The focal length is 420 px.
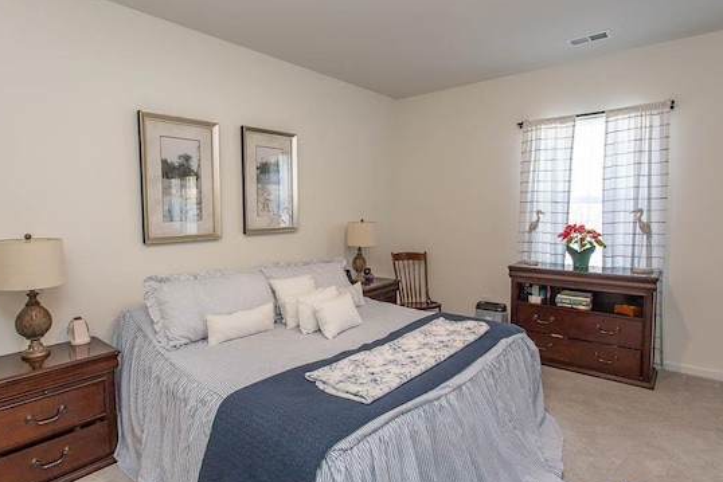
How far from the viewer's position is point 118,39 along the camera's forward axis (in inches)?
106

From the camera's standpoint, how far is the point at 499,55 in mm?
3738

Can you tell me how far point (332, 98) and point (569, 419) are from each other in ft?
11.5

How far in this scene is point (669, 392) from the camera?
3.32 meters

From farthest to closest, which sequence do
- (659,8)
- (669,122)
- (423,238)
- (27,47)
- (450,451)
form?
(423,238), (669,122), (659,8), (27,47), (450,451)

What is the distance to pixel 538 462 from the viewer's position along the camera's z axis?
2275 mm

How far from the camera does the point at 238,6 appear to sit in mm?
2743

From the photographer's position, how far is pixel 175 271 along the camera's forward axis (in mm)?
3068

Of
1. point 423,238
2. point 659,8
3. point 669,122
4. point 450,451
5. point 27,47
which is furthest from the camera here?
point 423,238

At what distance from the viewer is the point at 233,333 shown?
2.57 m

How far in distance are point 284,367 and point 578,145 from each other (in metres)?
3.46

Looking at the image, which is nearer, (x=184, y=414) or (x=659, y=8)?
(x=184, y=414)

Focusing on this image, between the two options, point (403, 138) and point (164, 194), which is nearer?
point (164, 194)

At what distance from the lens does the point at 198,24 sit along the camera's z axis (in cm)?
302

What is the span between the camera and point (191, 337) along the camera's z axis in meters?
2.49

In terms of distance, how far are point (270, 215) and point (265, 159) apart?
50 cm

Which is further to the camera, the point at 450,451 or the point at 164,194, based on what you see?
the point at 164,194

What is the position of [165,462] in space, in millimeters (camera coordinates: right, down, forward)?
(-953, 1078, 2008)

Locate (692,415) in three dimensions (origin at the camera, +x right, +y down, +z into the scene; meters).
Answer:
(2.28, 1.21, 2.97)

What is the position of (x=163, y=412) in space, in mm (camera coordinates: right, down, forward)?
(-1007, 873, 2093)

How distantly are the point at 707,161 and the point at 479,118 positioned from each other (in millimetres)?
1995

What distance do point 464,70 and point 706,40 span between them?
6.17ft

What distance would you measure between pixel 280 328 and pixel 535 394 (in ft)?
5.67
